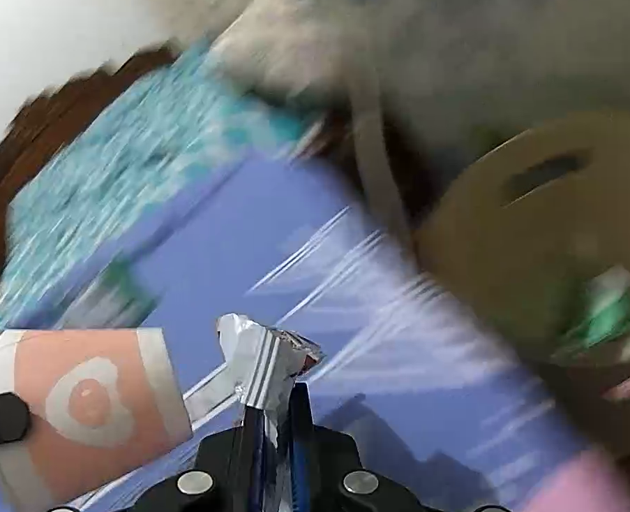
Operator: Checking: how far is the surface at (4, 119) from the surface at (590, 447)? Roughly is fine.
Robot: 2.6 metres.
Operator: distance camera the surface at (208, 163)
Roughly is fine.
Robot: 0.7 metres.
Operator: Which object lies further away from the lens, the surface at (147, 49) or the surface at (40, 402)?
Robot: The surface at (147, 49).
